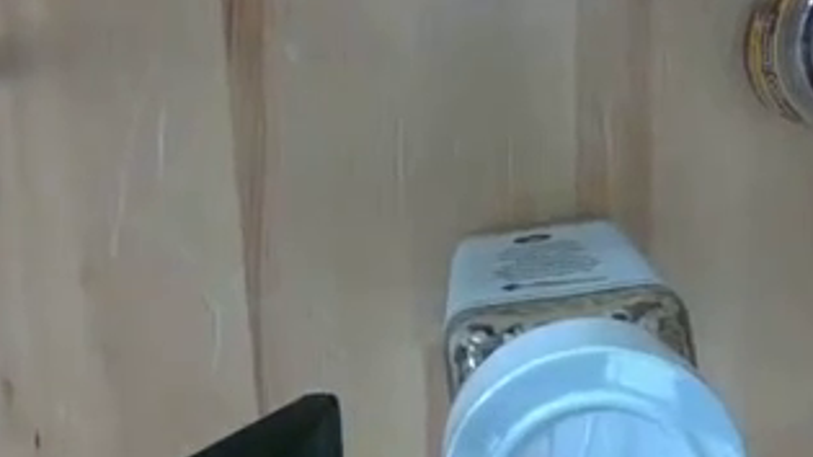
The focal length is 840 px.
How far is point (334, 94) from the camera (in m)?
0.207
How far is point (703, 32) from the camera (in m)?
0.205
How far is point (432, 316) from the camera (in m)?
0.221
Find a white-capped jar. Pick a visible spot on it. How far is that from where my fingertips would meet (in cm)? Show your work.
Where the fingertips would meet: pixel (577, 421), depth: about 11.0 cm
White-capped jar: pixel (589, 447), depth: about 11.4 cm
Forward = object depth - fingertip depth = 11.4 - 11.0 = 0.4 cm
Right of the fingertips: about 0.2 cm
Down from the fingertips: about 0.4 cm
Straight-line distance = sqrt(forward^2 + right^2 + down^2) = sqrt(0.4^2 + 0.2^2 + 0.4^2) = 0.6 cm
